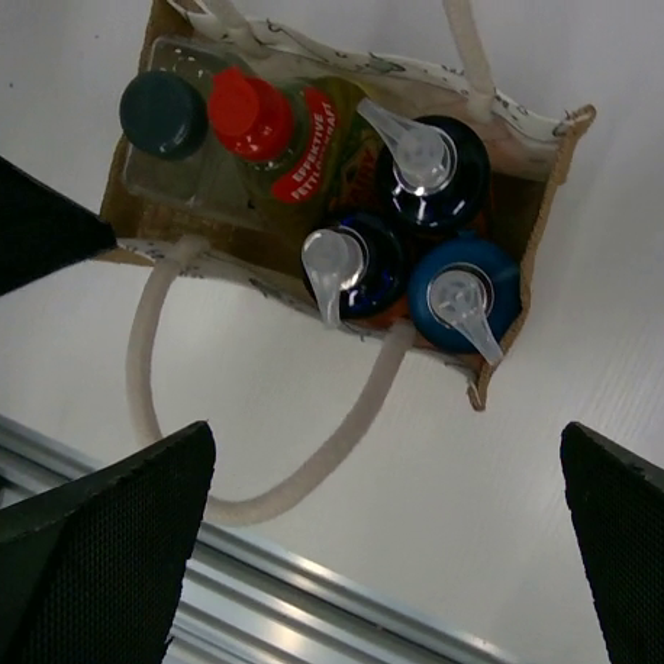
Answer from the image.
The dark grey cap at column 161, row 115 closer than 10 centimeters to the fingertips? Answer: nope
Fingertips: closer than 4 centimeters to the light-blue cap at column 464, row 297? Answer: nope
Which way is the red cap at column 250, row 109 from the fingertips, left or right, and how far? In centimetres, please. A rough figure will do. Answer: 5 centimeters left
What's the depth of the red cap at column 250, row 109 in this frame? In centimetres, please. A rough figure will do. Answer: about 21 centimeters
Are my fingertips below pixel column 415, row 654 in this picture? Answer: nope
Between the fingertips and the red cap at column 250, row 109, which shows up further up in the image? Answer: the red cap at column 250, row 109
